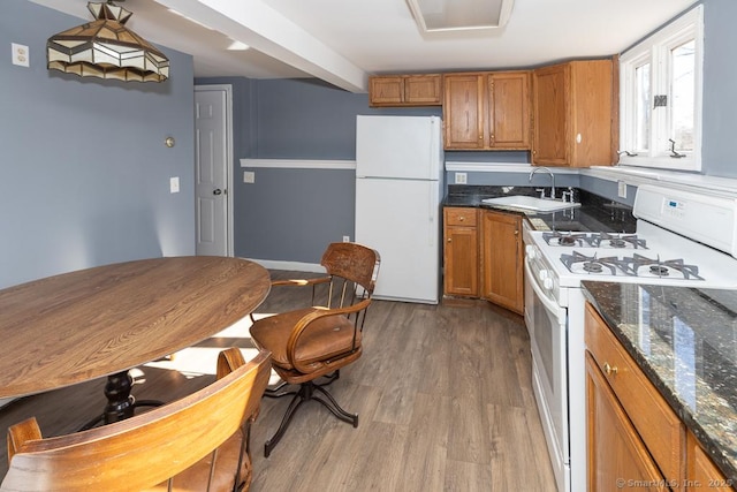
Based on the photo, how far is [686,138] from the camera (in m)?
2.54

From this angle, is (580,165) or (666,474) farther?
(580,165)

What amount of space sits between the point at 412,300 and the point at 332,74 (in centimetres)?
205

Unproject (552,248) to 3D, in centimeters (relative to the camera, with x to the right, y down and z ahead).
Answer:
(83, 1, 213)

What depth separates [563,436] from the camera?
1711 mm

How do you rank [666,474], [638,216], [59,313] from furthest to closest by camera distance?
[638,216] > [59,313] > [666,474]

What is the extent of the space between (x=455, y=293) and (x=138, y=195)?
2.70 metres

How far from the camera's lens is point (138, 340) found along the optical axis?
4.68 ft

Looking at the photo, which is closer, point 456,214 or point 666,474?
point 666,474

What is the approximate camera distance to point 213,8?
2070 mm

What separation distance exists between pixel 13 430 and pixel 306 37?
110 inches

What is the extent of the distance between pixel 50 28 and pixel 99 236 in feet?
4.11

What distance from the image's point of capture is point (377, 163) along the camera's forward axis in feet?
13.9

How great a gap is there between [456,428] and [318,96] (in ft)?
13.0

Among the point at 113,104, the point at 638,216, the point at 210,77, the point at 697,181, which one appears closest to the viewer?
the point at 697,181

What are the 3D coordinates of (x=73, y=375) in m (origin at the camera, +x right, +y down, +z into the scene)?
(-0.75, 0.33, 1.19)

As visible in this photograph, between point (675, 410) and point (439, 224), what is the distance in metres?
3.45

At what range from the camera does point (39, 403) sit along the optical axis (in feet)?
8.17

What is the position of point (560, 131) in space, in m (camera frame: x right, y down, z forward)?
(1.58, -0.94, 3.86)

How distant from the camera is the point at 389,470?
6.41 feet

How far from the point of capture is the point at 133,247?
133 inches

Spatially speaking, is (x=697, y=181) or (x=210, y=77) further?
(x=210, y=77)

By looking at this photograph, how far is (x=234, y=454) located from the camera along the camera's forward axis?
4.16 ft
